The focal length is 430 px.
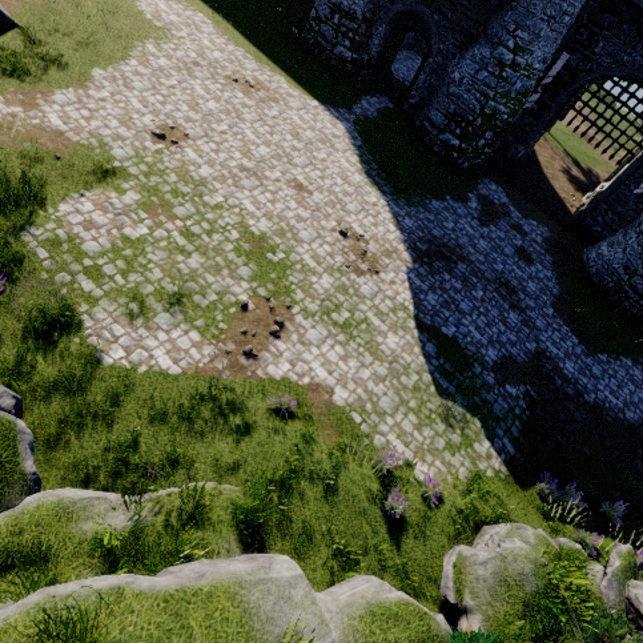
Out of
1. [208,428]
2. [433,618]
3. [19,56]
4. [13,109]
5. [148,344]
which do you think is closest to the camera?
[433,618]

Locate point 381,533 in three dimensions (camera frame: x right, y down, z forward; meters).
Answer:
(1.33, 4.58, 9.22)

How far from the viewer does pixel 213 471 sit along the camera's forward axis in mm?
9039

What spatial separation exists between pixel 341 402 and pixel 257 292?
395 centimetres

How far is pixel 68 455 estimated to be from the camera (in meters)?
8.64

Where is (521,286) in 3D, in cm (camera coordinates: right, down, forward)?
(852, -147, 1758)

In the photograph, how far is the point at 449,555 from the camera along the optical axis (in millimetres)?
8358

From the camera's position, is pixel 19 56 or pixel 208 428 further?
pixel 19 56

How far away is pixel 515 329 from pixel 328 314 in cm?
778

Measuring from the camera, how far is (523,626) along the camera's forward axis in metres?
7.38

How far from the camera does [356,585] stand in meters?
7.56

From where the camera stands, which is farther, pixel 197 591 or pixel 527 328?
pixel 527 328

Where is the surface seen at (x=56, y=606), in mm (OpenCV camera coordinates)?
(-2788, 3017, 4729)

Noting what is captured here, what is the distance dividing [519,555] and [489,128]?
18.8m

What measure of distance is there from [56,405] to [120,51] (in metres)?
14.1

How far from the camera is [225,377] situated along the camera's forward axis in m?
10.6

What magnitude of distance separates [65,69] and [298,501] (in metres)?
15.8

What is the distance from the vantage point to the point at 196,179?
14023 millimetres

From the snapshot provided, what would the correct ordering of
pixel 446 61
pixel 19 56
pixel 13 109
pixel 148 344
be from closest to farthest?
pixel 148 344 < pixel 13 109 < pixel 19 56 < pixel 446 61

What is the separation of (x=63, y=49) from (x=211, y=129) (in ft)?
18.3

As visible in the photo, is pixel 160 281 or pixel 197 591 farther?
pixel 160 281

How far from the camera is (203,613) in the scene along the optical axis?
209 inches

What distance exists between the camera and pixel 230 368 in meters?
10.8
